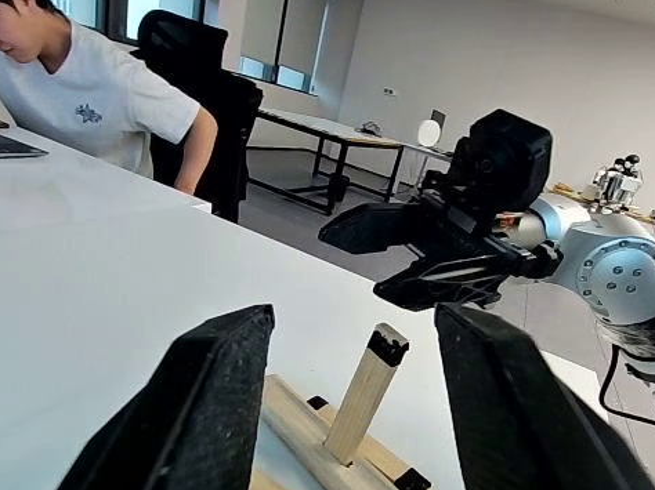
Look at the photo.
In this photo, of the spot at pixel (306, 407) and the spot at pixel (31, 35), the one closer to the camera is the spot at pixel (306, 407).
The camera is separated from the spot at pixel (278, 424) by 336 millimeters.
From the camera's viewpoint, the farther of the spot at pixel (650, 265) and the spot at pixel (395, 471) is the spot at pixel (395, 471).
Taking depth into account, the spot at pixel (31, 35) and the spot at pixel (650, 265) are 1144 millimeters apart.
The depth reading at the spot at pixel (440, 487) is 321 millimeters.
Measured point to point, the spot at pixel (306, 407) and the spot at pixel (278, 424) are 28 millimeters apart.
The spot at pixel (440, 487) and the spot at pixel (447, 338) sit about 300 millimeters from each other.
